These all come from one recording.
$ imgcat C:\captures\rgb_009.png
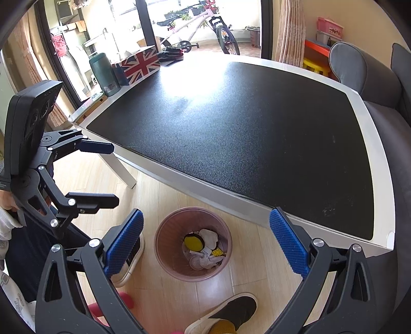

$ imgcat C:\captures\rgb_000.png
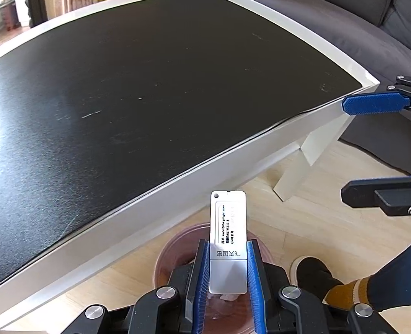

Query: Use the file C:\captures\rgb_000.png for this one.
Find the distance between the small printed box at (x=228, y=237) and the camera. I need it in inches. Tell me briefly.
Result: Depth: 4.6 in.
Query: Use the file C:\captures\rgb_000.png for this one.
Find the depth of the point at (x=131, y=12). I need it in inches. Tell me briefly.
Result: Somewhere near 14.4 in.
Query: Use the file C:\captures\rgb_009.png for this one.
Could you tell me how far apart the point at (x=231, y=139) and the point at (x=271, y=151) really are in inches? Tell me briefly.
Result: Close to 2.4 in.
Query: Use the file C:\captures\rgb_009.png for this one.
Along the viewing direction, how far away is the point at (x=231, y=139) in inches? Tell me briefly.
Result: About 9.2 in from the camera.
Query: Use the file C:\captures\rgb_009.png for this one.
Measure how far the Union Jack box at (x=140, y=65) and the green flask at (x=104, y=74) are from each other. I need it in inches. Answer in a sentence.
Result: They're about 5.2 in apart.
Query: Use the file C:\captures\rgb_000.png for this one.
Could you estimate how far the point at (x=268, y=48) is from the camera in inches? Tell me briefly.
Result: Somewhere near 12.1 in.
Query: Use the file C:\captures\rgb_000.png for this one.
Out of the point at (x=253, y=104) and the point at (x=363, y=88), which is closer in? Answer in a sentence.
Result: That would be the point at (x=253, y=104).
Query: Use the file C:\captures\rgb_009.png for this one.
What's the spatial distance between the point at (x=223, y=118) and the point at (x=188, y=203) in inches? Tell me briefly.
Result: Best guess: 18.7 in.
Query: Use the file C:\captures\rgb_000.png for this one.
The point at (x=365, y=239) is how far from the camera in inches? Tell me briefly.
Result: 24.2 in, roughly.
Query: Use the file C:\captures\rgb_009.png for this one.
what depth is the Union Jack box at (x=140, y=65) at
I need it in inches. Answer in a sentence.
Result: It's roughly 17.1 in from the lens.
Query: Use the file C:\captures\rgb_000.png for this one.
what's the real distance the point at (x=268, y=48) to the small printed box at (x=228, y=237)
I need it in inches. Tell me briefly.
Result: About 11.6 in.
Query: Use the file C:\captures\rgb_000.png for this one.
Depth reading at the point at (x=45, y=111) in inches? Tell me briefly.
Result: Maybe 8.0 in.
